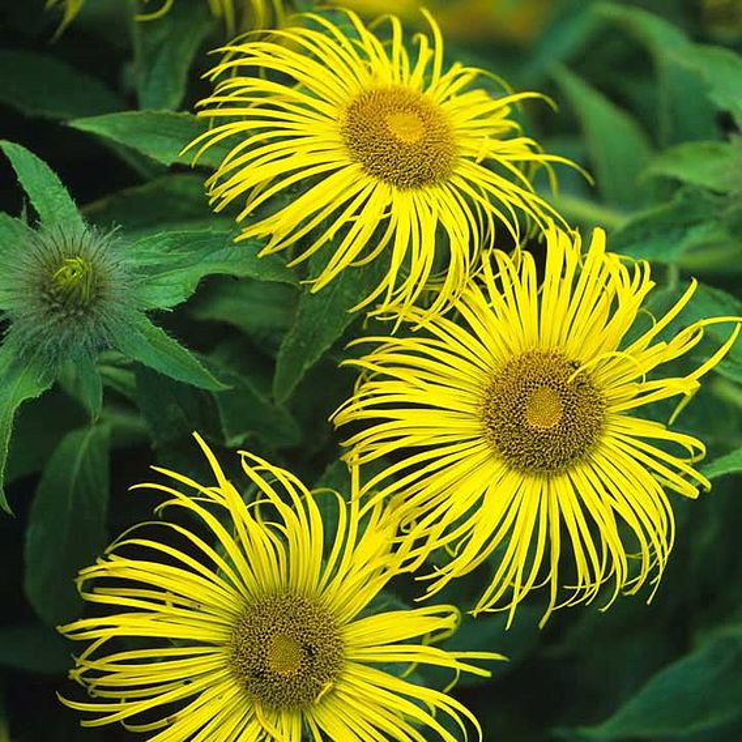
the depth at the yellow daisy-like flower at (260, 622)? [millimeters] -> 382 millimeters
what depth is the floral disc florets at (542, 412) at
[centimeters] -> 39 centimeters
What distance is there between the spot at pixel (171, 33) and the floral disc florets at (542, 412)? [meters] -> 0.13 meters
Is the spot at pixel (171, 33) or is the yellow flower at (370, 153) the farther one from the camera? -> The spot at pixel (171, 33)
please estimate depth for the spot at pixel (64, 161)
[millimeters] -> 485 millimeters
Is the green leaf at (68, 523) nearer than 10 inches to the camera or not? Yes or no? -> No
